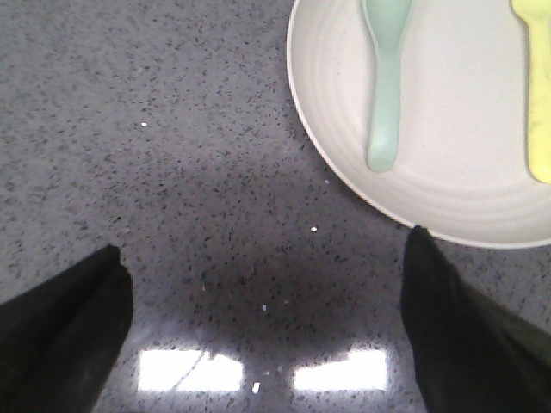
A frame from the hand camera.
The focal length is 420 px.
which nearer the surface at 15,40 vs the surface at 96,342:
The surface at 96,342.
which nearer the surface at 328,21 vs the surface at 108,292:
The surface at 108,292.
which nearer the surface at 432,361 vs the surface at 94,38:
The surface at 432,361.
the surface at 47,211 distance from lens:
25.8cm.
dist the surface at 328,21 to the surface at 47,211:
21.4cm.
